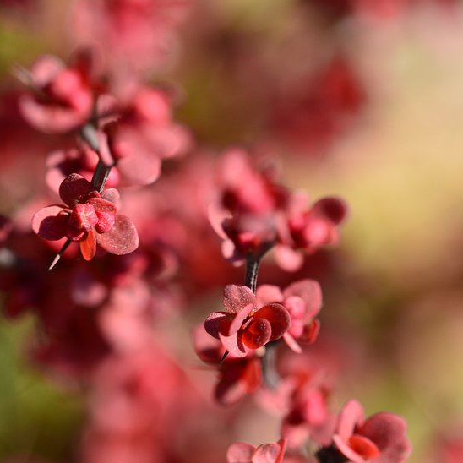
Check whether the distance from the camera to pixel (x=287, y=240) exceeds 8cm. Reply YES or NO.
YES
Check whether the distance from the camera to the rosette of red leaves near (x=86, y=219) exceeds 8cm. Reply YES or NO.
YES
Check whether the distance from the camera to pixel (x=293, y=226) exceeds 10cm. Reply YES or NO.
YES
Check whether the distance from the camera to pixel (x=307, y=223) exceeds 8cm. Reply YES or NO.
YES
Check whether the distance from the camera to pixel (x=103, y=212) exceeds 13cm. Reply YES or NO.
YES
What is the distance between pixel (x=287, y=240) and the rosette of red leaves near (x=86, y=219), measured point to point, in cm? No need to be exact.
About 4cm, straight-line.
